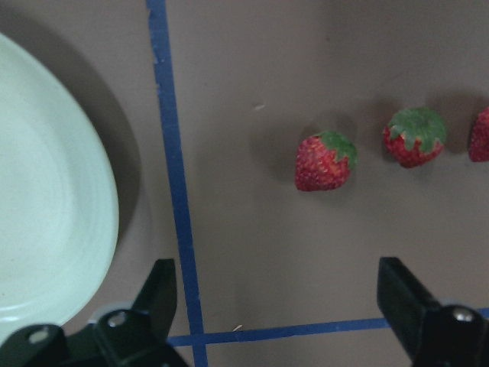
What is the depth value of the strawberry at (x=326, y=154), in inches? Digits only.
7.4
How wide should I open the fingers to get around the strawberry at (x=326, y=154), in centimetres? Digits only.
3.2
